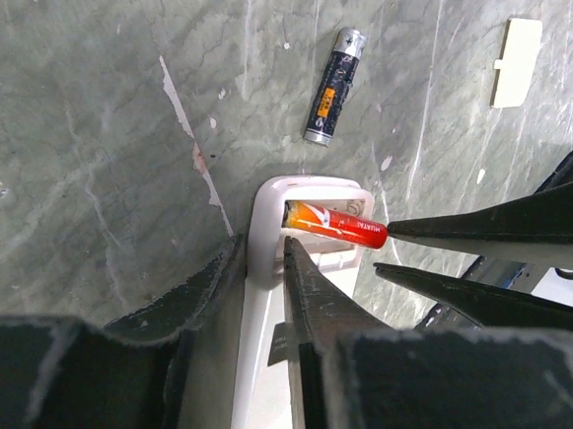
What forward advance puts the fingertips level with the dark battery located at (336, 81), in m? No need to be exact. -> 0.04 m
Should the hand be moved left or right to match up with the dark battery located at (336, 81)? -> Right
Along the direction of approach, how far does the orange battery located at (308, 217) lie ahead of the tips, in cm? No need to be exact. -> 1 cm
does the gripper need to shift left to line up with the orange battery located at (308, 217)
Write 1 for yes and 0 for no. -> 0
